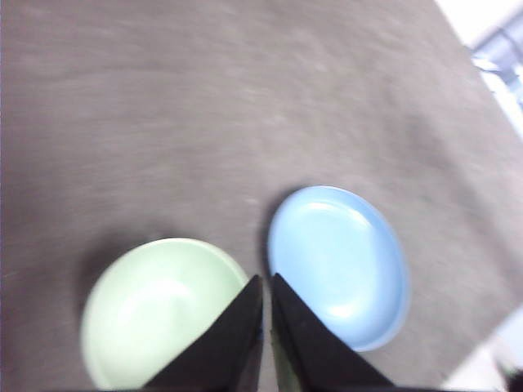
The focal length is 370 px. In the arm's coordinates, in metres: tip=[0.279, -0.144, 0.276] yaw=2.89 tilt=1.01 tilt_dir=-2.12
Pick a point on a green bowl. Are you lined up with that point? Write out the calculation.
Green bowl: pixel (156, 310)
Spot straight below the gripper: (143, 382)
Gap right in the picture ~ 0.000 m
Gap up in the picture ~ 0.060 m
Picture right, in the arm's axes = (cos(yaw), sin(yaw)) = (cos(2.89), sin(2.89)) = (-0.969, 0.249)
Picture up, in the arm's axes = (-sin(yaw), cos(yaw)) = (-0.249, -0.969)
Move = gap right * picture right + gap up * picture up = 0.000 * (-0.969, 0.249) + 0.060 * (-0.249, -0.969) = (-0.015, -0.058) m
Target = tip + move = (0.279, -0.144) + (-0.015, -0.058) = (0.264, -0.202) m
Length of the move = sqrt((-0.015)**2 + (-0.058)**2) = 0.060 m
Lined up (within 0.02 m)? 0.060 >= 0.02, so no
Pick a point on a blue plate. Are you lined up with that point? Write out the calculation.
Blue plate: pixel (339, 261)
Spot straight below the gripper: (143, 382)
Gap right in the picture ~ 0.212 m
Gap up in the picture ~ 0.145 m
Picture right, in the arm's axes = (cos(yaw), sin(yaw)) = (cos(2.89), sin(2.89)) = (-0.969, 0.249)
Picture up, in the arm's axes = (-sin(yaw), cos(yaw)) = (-0.249, -0.969)
Move = gap right * picture right + gap up * picture up = 0.212 * (-0.969, 0.249) + 0.145 * (-0.249, -0.969) = (-0.242, -0.088) m
Target = tip + move = (0.279, -0.144) + (-0.242, -0.088) = (0.037, -0.232) m
Length of the move = sqrt((-0.242)**2 + (-0.088)**2) = 0.258 m
Lined up (within 0.02 m)? 0.258 >= 0.02, so no
